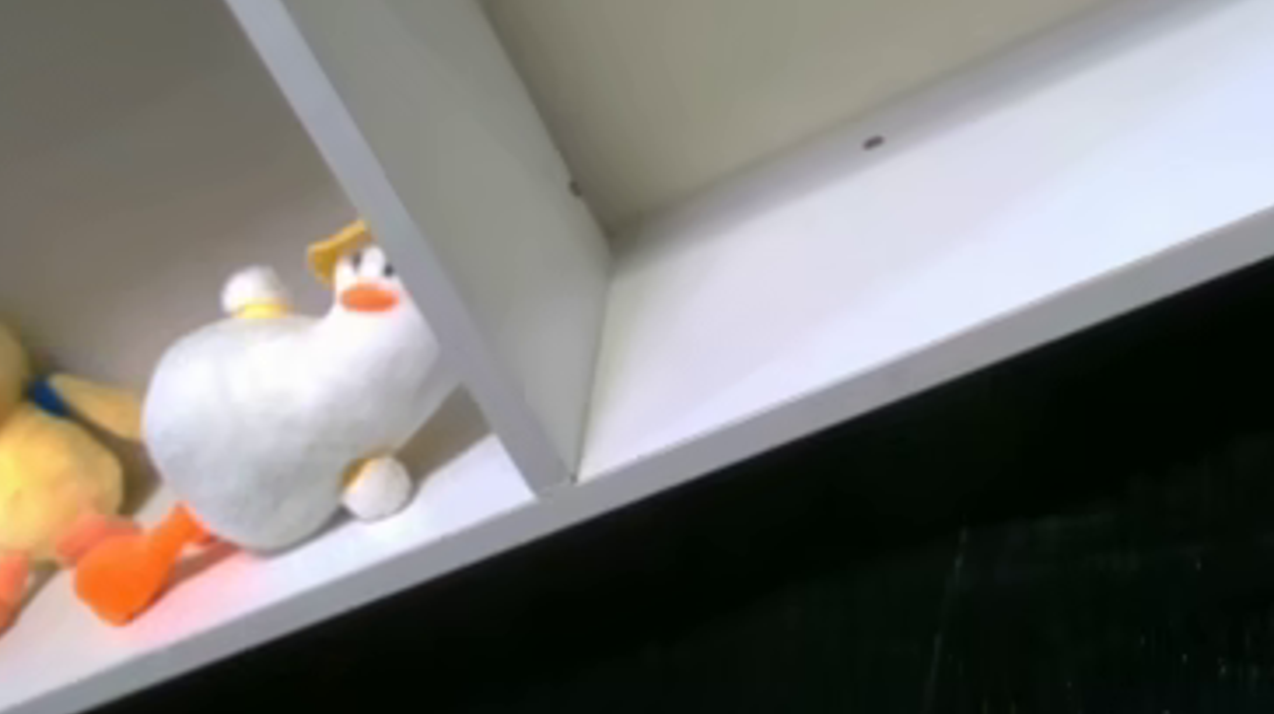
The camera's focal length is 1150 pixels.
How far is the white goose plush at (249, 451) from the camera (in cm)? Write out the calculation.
Real size ≈ 7.6 cm
Endpoints: (198, 329), (289, 545)
Apparent size = √((289 - 198)² + (545 - 329)²) = 234 px
Depth = focal length × real size / apparent size = 1150 × 7.6 / 234 = 37.4 cm
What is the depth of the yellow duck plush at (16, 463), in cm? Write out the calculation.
Real size ≈ 11.4 cm
Endpoints: (11, 335), (22, 600)
Apparent size = √((22 - 11)² + (600 - 335)²) = 265 px
Depth = focal length × real size / apparent size = 1150 × 11.4 / 265 = 49.5 cm
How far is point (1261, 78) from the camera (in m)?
0.325
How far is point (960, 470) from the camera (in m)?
0.393
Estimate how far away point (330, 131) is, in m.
0.282
